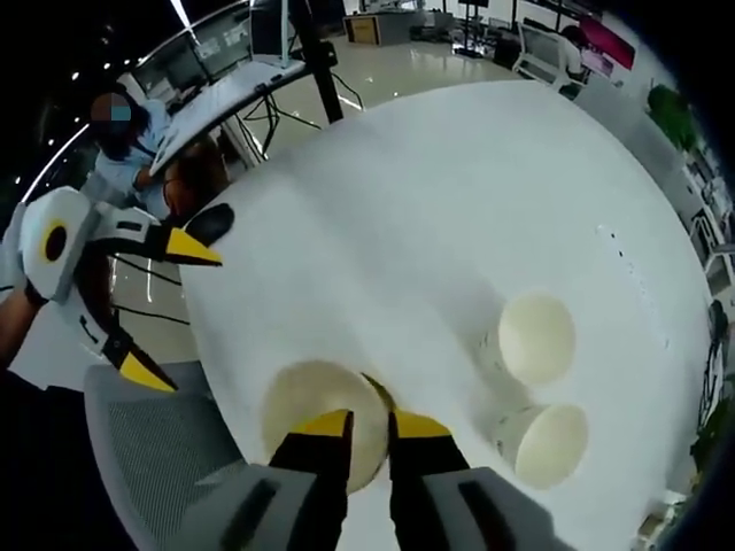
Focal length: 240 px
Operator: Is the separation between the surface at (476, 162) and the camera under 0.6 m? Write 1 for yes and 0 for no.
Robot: 1
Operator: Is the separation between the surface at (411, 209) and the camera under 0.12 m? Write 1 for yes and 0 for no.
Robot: 0
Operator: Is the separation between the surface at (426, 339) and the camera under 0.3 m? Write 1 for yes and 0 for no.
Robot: 1
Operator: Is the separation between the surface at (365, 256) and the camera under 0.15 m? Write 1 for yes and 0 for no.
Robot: 0
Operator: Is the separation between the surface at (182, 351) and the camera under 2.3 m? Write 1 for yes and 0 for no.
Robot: 1
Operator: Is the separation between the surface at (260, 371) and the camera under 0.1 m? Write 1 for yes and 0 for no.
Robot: 0
